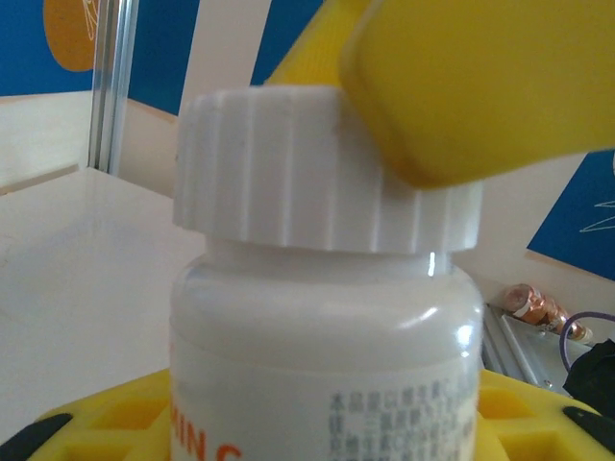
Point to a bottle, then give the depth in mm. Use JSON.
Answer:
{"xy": [325, 336], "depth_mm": 40}

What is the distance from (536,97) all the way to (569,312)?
0.807 meters

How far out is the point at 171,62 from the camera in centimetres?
63.4

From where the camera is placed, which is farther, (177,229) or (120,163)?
(120,163)

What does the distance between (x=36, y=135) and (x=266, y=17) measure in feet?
1.281

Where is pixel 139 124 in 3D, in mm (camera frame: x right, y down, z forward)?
(-306, -192, 682)

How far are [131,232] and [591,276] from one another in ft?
2.477

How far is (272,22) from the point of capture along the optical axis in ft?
1.932

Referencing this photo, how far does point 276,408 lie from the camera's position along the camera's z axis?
0.040 meters

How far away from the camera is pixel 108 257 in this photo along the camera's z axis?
0.468 meters

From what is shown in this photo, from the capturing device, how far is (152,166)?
70.7 centimetres

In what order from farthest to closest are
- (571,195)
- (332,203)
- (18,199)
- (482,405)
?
(571,195) → (18,199) → (482,405) → (332,203)

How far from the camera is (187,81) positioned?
2.103 ft

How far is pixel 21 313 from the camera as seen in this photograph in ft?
1.168

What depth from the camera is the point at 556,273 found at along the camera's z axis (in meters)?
0.657

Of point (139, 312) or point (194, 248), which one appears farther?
point (194, 248)

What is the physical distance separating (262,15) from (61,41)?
0.296m

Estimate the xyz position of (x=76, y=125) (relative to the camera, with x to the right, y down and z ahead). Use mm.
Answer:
(-388, -175, 626)
